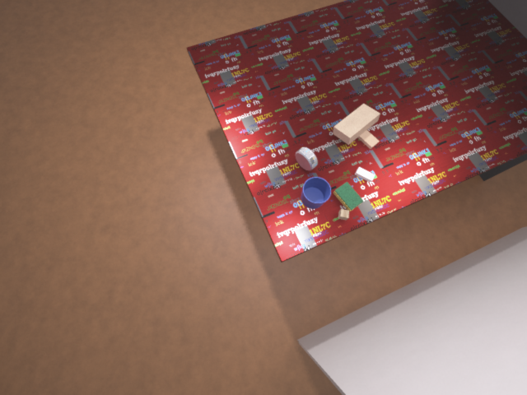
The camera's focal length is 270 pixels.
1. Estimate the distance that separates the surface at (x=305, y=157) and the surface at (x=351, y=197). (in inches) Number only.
8
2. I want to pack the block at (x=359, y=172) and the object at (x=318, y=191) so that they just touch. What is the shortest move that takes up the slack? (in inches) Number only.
6
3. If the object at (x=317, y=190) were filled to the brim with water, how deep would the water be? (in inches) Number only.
3
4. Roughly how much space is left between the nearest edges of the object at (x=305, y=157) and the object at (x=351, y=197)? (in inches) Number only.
4
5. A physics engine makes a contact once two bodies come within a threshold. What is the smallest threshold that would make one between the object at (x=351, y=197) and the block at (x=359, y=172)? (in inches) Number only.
2
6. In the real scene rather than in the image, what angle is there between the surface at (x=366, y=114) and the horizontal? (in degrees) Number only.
12
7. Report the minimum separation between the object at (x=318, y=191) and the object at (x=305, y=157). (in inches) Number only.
2
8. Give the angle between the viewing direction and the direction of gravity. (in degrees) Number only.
20
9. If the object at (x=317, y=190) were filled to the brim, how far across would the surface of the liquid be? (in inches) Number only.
4
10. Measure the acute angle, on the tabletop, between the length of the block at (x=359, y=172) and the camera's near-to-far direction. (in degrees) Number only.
63
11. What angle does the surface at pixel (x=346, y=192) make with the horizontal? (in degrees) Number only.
0
